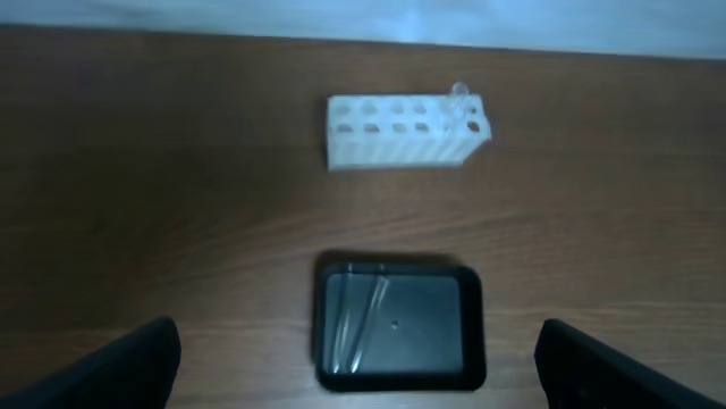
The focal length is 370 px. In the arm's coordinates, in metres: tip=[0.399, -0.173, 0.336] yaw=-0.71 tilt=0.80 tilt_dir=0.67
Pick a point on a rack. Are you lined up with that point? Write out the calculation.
Rack: at (404, 130)
Where the gripper would land, going straight down: (315, 326)
Offset right in the picture ≈ 0.082 m
Offset up in the picture ≈ 0.210 m
Picture right, in the arm's axes = (cos(yaw), sin(yaw)) = (cos(-0.71), sin(-0.71)) = (0.758, -0.652)
Picture up, in the arm's axes = (-sin(yaw), cos(yaw)) = (0.652, 0.758)
Move = offset right × picture right + offset up × picture up = 0.082 × (0.758, -0.652) + 0.210 × (0.652, 0.758) = (0.199, 0.106) m
Goal = tip + move = (0.399, -0.173) + (0.199, 0.106) = (0.598, -0.067) m
Length of the move = √(0.199² + 0.106²) = 0.225 m
Lined up (within 0.02 m)? 0.225 ≥ 0.02, so no
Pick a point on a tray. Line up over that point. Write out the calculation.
Tray: at (396, 269)
Where the gripper would land, going straight down: (315, 326)
Offset right in the picture ≈ 0.094 m
Offset up in the picture ≈ 0.069 m
Picture right, in the arm's axes = (cos(yaw), sin(yaw)) = (cos(-0.71), sin(-0.71)) = (0.758, -0.652)
Picture up, in the arm's axes = (-sin(yaw), cos(yaw)) = (0.652, 0.758)
Move = offset right × picture right + offset up × picture up = 0.094 × (0.758, -0.652) + 0.069 × (0.652, 0.758) = (0.116, -0.009) m
Goal = tip + move = (0.399, -0.173) + (0.116, -0.009) = (0.515, -0.182) m
Length of the move = √(0.116² + (-0.009)²) = 0.116 m
Lined up to begin with (within 0.02 m)? 0.116 ≥ 0.02, so no
